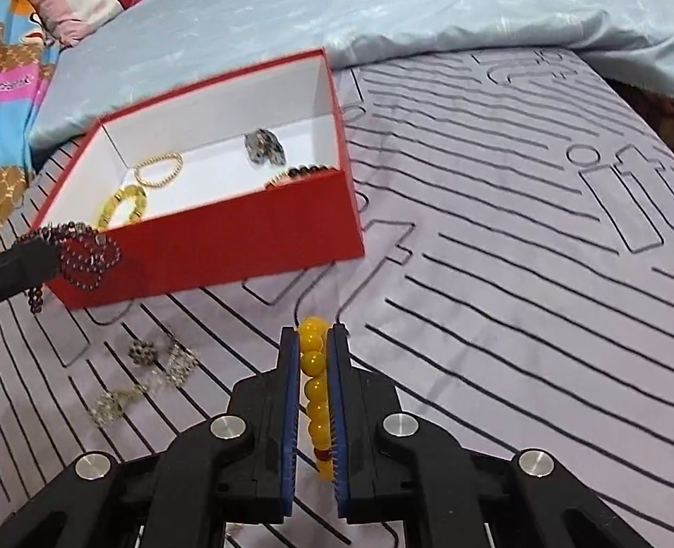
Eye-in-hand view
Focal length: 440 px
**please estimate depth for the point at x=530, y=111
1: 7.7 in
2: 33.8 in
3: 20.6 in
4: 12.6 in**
4: 12.6 in

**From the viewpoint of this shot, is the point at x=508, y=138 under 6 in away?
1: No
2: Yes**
1: No

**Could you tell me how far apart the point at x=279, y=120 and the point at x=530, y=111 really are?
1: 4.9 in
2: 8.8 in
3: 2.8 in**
2: 8.8 in

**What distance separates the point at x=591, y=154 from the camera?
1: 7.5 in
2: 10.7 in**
2: 10.7 in

